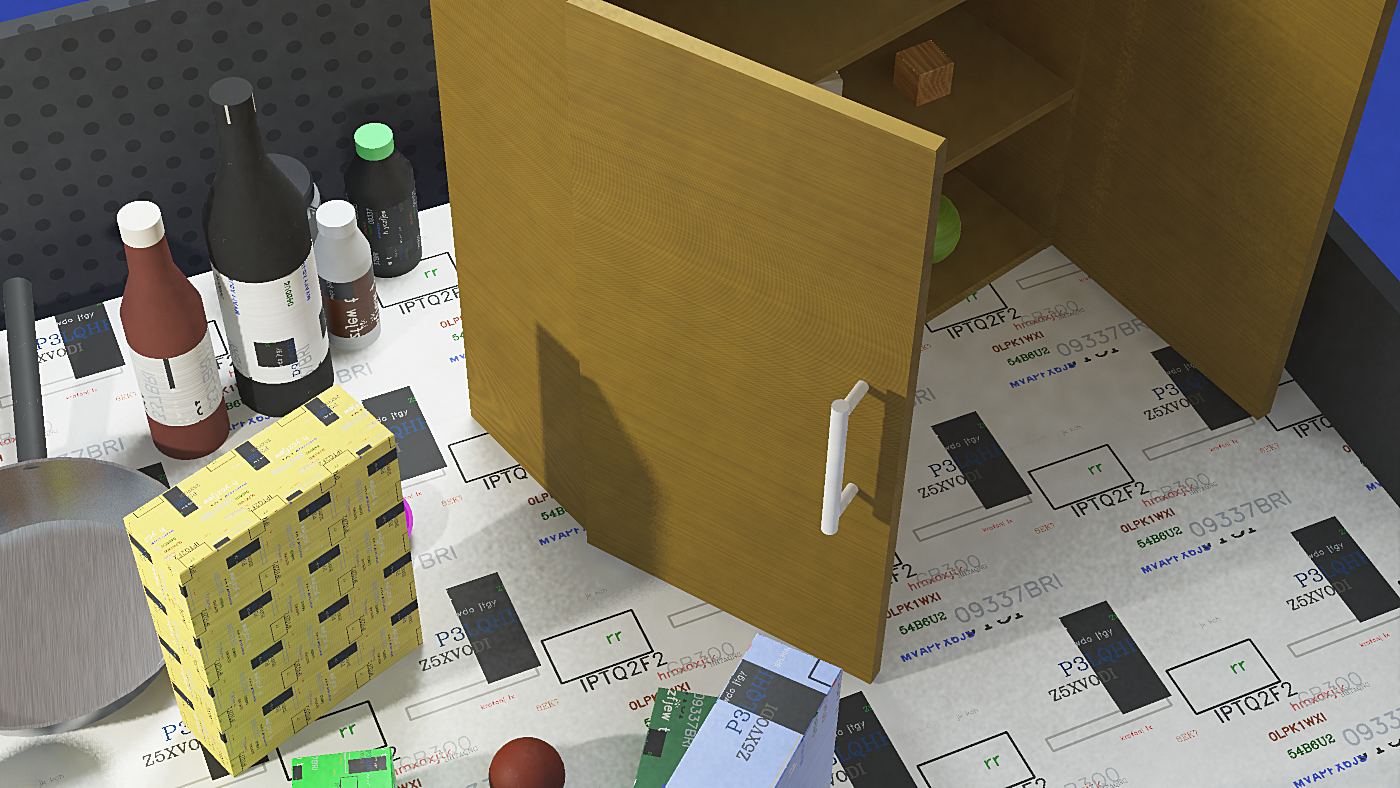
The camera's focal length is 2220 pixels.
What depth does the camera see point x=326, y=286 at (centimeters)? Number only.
173
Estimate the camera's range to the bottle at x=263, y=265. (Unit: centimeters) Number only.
161
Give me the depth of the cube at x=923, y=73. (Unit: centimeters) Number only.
170
